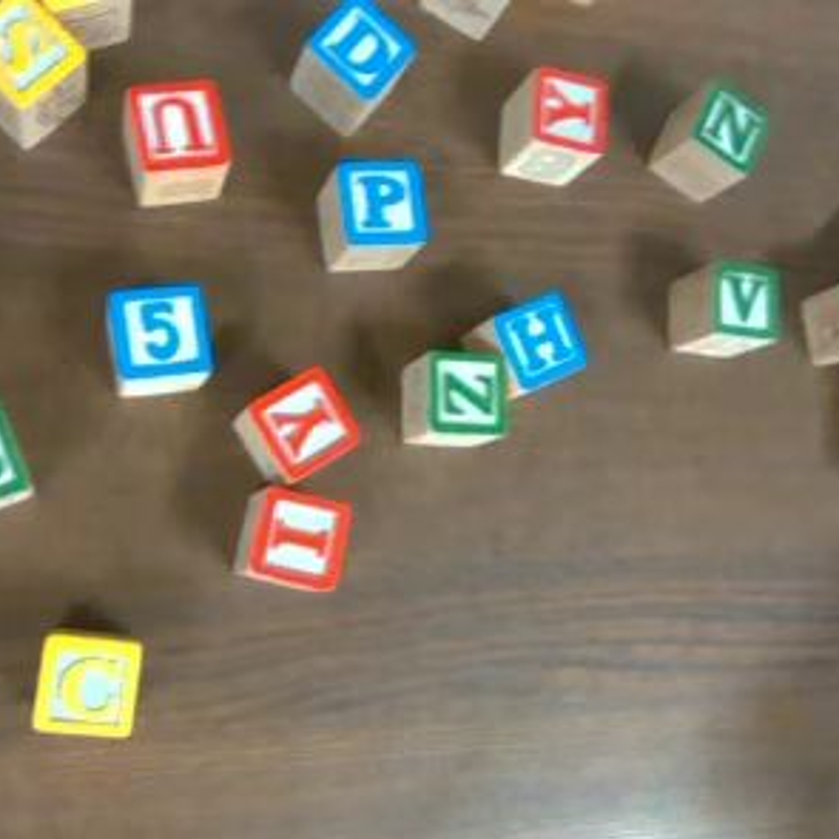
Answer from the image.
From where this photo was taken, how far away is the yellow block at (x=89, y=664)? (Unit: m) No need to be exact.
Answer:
0.29 m.
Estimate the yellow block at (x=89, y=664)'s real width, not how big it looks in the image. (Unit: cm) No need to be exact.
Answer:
3 cm.
